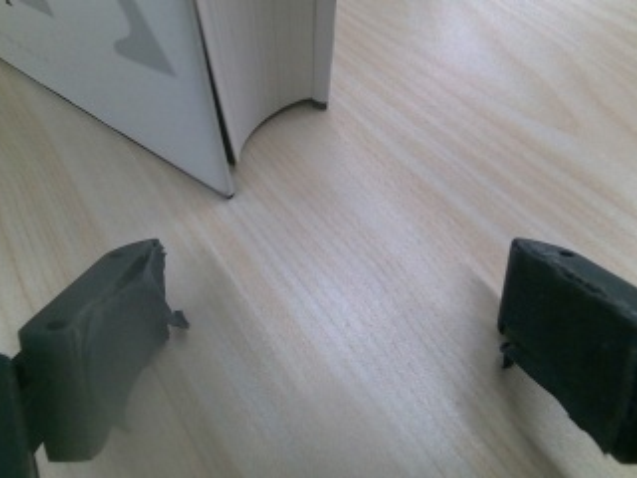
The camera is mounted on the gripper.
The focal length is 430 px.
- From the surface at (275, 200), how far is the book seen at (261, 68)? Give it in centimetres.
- Looks like 3.5 cm.
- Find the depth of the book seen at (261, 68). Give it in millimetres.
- Its depth is about 114 mm.
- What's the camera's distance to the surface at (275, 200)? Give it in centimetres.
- I'd estimate 12.1 cm.
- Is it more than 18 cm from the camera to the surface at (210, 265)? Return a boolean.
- False
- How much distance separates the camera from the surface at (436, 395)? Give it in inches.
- About 3.9 in.
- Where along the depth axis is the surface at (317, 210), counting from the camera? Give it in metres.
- 0.120 m from the camera.
